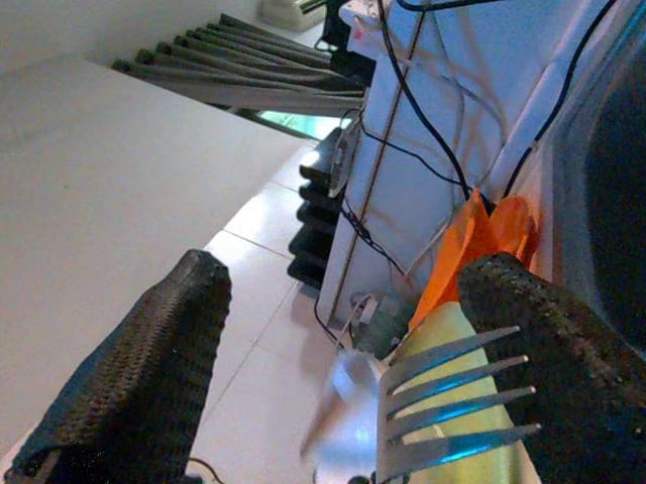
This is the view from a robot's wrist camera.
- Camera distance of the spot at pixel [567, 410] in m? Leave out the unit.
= 0.064
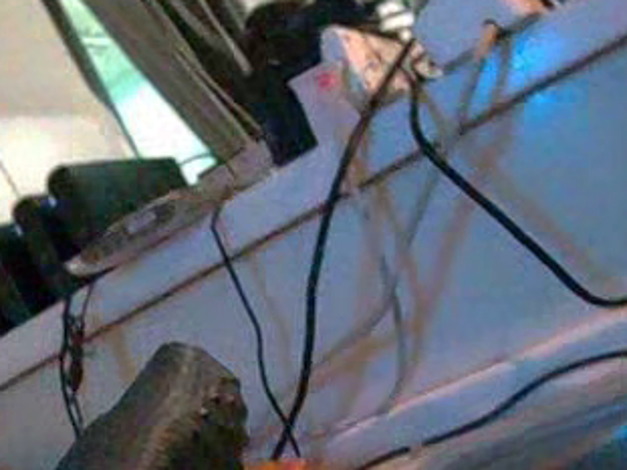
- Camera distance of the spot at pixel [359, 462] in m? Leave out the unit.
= 0.594
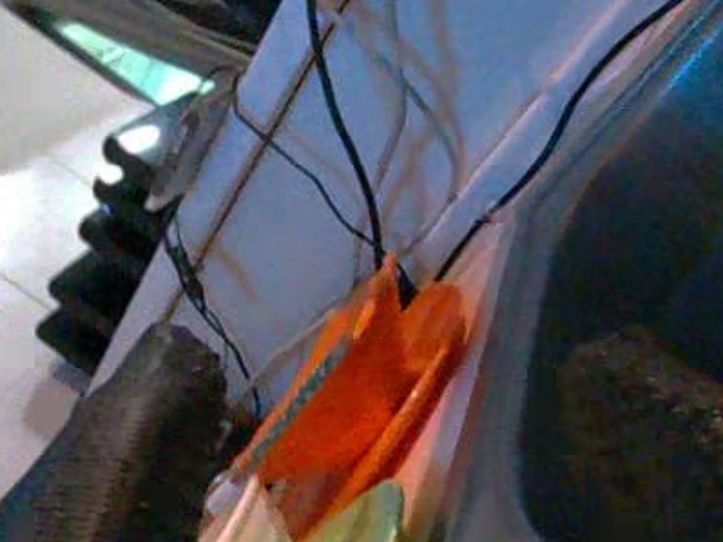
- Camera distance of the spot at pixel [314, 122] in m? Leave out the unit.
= 0.579
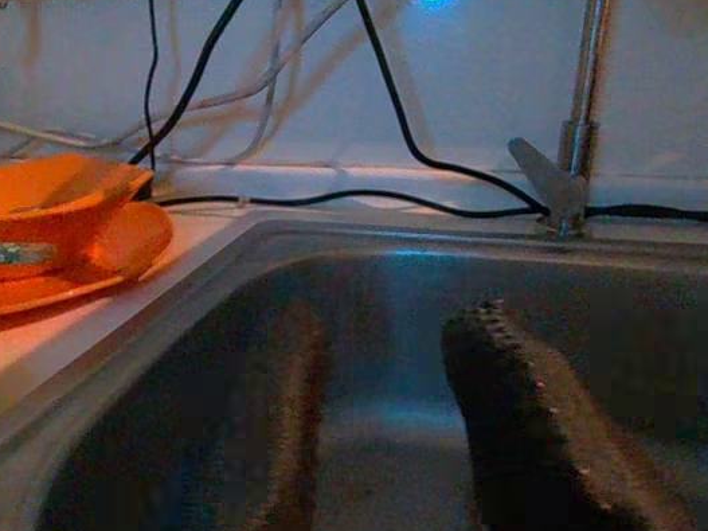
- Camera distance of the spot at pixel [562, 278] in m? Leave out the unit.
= 0.377
